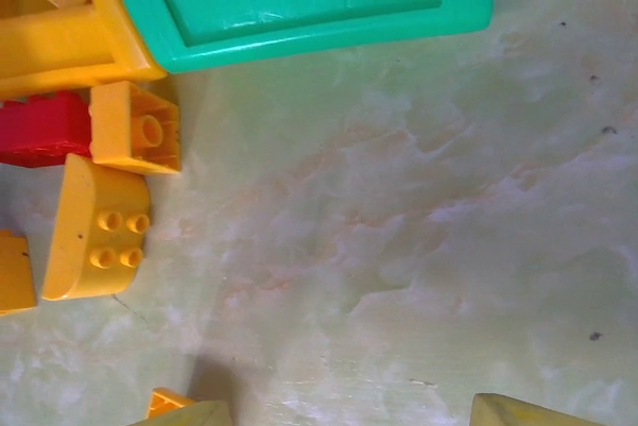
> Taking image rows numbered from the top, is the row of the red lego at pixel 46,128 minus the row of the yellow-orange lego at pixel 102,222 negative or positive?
Negative.
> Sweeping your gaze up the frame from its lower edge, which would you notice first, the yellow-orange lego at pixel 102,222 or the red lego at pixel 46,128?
The yellow-orange lego.
